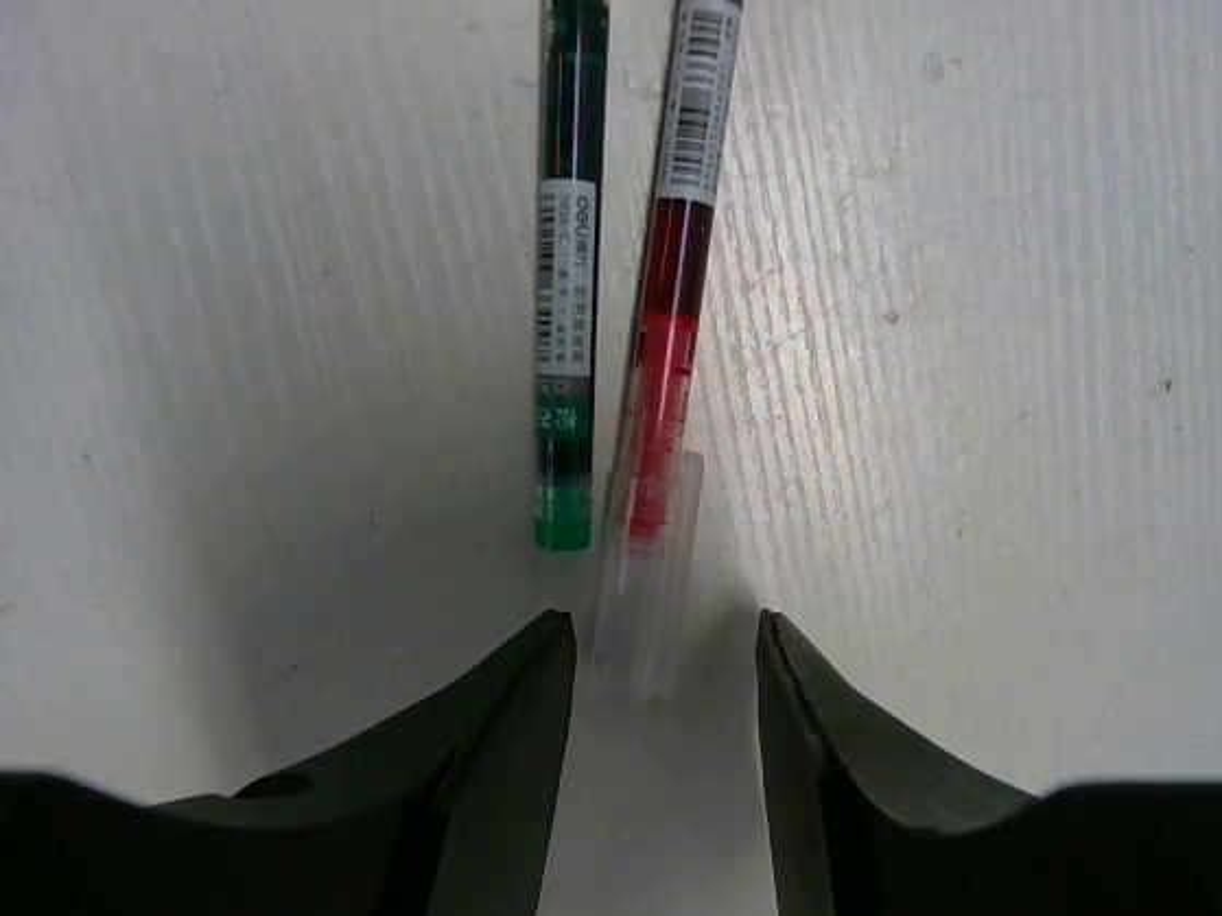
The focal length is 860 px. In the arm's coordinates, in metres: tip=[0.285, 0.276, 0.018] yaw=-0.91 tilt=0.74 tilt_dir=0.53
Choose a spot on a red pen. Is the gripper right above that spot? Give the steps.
Red pen: pixel (667, 307)
Going straight down, the gripper lands at: (661, 625)
Gap right in the picture: about 0.000 m
Gap up in the picture: about 0.054 m
Picture right, in the arm's axes = (cos(yaw), sin(yaw)) = (cos(-0.91), sin(-0.91)) = (0.614, -0.790)
Picture up, in the arm's axes = (-sin(yaw), cos(yaw)) = (0.790, 0.614)
Move = gap right * picture right + gap up * picture up = 0.000 * (0.614, -0.790) + 0.054 * (0.790, 0.614) = (0.043, 0.033) m
Target = tip + move = (0.285, 0.276) + (0.043, 0.033) = (0.328, 0.309) m
Length of the move = sqrt(0.043^2 + 0.033^2) = 0.054 m
Lined up (within 0.02 m)? 0.054 >= 0.02, so no
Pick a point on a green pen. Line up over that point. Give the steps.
Green pen: pixel (569, 285)
Going straight down, the gripper lands at: (661, 625)
Gap right in the picture: about -0.015 m
Gap up in the picture: about 0.057 m
Picture right, in the arm's axes = (cos(yaw), sin(yaw)) = (cos(-0.91), sin(-0.91)) = (0.614, -0.790)
Picture up, in the arm's axes = (-sin(yaw), cos(yaw)) = (0.790, 0.614)
Move = gap right * picture right + gap up * picture up = -0.015 * (0.614, -0.790) + 0.057 * (0.790, 0.614) = (0.036, 0.047) m
Target = tip + move = (0.285, 0.276) + (0.036, 0.047) = (0.321, 0.323) m
Length of the move = sqrt(0.036^2 + 0.047^2) = 0.059 m
Lined up before moving (within 0.02 m)? 0.059 >= 0.02, so no
